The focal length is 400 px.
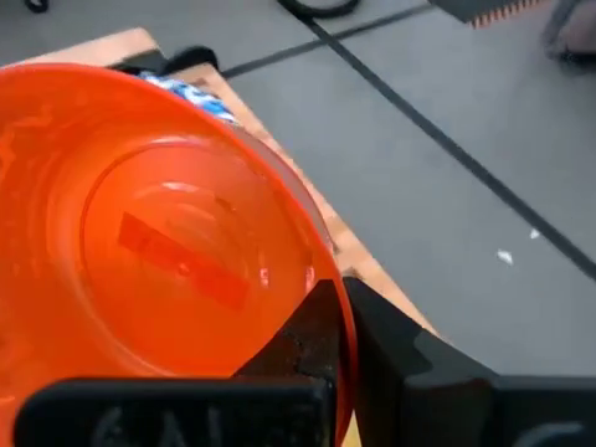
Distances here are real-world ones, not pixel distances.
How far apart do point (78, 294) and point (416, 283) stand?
1325mm

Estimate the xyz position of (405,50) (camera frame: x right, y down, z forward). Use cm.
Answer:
(57.2, -92.3, 214.9)

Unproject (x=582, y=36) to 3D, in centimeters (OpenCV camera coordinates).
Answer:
(160.8, -105.5, 227.4)

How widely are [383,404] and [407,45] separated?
2406 mm

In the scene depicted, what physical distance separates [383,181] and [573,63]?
1.41 m

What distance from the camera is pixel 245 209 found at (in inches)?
5.17

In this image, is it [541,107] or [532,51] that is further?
[532,51]

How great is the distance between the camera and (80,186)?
0.14m

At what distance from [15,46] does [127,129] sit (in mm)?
2530

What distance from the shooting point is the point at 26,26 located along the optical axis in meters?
2.15

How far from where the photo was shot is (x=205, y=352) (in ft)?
0.47

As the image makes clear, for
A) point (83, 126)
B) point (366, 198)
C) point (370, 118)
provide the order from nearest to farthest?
point (83, 126) < point (366, 198) < point (370, 118)

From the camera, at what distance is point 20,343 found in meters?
0.13

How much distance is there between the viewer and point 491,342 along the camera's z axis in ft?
4.12

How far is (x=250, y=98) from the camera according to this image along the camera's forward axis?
188.7 centimetres

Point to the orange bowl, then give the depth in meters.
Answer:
(108, 236), 0.142 meters

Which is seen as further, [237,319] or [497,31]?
[497,31]

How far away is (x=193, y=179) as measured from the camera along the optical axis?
5.23 inches
